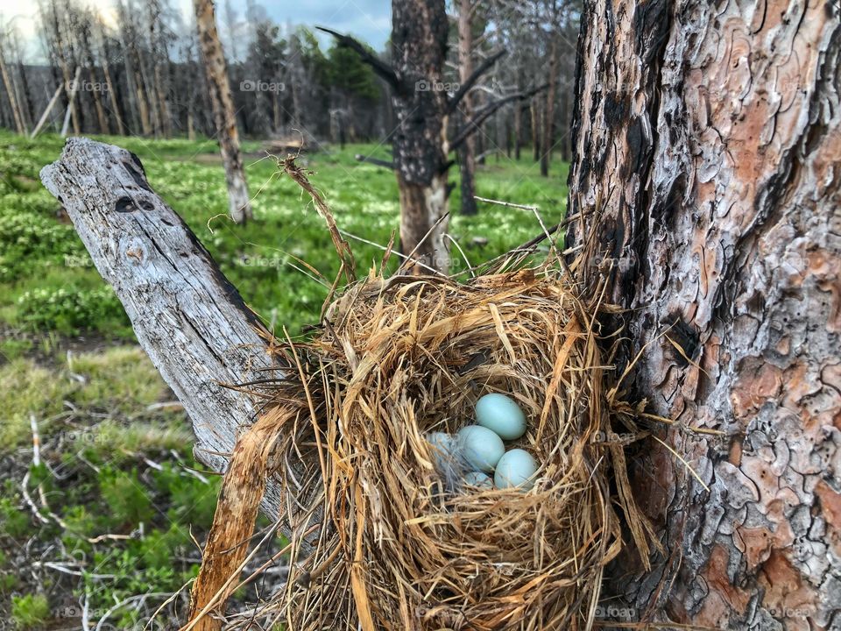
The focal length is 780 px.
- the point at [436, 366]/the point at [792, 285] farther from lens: point at [436, 366]
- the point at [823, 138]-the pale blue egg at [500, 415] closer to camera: point at [823, 138]
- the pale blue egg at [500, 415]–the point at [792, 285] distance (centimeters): 10.9
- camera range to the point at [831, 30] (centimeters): 21.9
